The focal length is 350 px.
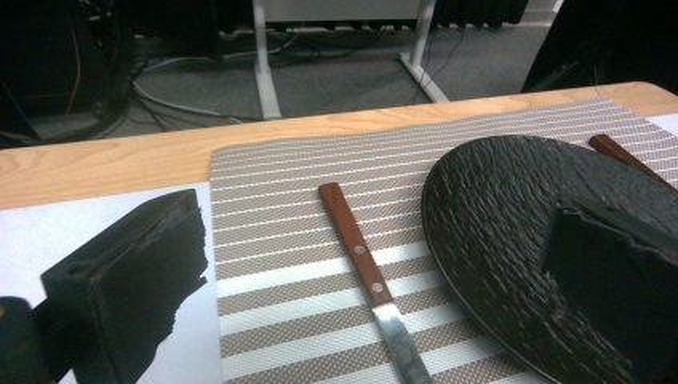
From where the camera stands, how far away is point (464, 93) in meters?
1.652

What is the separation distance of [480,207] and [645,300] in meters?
0.186

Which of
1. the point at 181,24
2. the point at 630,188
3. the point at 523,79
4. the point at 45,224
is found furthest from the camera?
the point at 523,79

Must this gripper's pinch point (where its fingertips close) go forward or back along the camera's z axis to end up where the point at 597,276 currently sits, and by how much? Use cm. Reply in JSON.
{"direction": "back", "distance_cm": 4.2}

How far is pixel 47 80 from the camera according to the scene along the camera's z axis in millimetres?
1090

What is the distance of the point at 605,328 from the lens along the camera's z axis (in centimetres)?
7.1

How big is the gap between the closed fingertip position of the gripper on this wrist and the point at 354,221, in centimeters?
12.0

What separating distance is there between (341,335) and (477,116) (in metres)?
0.291

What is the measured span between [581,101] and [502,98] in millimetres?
85

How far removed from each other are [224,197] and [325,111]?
1279mm

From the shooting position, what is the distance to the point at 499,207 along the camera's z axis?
0.248 meters

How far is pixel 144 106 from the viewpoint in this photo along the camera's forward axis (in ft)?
4.630

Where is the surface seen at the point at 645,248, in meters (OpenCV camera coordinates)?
(0.056, 0.010, 0.063)

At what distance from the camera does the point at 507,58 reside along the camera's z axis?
196.3 cm

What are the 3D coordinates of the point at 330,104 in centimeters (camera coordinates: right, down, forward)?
(-3.9, -38.2, 151.5)

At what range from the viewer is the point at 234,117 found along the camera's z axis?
4.637 feet

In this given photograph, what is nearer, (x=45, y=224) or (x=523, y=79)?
(x=45, y=224)

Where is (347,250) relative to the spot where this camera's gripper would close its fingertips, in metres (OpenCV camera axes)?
(-0.004, 0.029, 0.103)

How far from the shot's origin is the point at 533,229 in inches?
9.39

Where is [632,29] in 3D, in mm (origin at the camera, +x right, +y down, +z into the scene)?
(922, -512, 1085)

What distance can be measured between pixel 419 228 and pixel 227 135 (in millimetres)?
203

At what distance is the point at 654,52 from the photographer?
3.361 ft

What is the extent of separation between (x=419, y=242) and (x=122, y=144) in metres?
0.273

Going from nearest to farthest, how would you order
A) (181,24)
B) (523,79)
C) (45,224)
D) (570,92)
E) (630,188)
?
1. (45,224)
2. (630,188)
3. (570,92)
4. (181,24)
5. (523,79)

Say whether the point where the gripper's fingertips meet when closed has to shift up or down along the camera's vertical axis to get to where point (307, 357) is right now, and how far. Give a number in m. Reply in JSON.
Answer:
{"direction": "down", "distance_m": 0.078}

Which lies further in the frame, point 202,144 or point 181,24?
point 181,24

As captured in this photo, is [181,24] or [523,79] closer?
[181,24]
